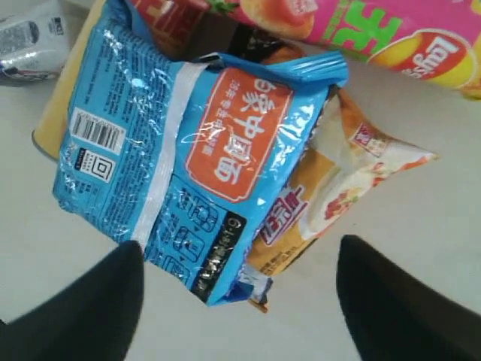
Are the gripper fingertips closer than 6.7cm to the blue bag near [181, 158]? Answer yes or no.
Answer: no
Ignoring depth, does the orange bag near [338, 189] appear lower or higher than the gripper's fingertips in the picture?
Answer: higher
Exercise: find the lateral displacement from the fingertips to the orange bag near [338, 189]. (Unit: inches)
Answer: 2.1 right
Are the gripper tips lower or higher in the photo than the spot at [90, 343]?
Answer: higher
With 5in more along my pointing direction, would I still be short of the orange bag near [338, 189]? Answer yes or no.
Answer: no
